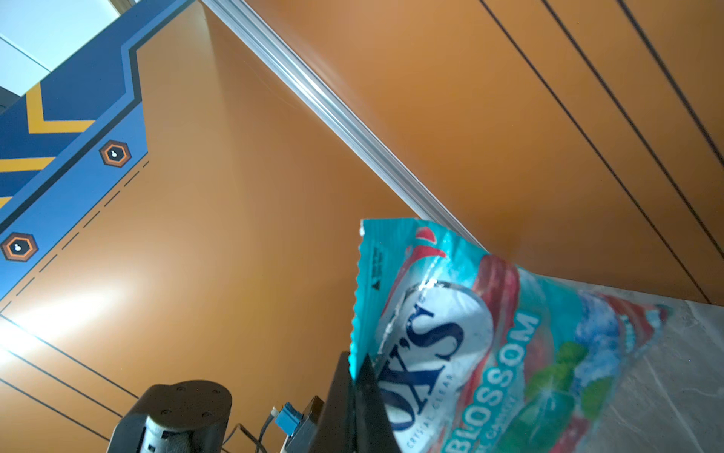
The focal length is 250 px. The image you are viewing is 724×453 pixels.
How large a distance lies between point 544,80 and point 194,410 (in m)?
0.424

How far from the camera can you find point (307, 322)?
21.25 inches

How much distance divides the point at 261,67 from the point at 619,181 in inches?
24.10

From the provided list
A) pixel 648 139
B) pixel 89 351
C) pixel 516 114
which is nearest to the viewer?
pixel 648 139

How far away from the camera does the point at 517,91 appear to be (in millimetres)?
289

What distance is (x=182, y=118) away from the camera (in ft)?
1.601

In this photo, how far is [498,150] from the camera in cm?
37.0

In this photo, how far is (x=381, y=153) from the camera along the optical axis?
22.35 inches

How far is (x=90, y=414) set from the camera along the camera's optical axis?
1.428 feet

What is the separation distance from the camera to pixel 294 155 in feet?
1.785

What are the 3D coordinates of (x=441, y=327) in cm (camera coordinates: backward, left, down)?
(-9.4, -3.3, 3.7)

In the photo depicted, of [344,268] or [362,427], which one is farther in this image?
[344,268]

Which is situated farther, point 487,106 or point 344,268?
point 344,268

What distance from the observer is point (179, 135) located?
1.591 ft

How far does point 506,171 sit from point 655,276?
0.794ft

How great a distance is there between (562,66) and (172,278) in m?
0.633

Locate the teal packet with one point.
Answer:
(509, 353)

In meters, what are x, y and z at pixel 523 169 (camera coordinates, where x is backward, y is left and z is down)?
(-0.366, -0.245, -0.067)
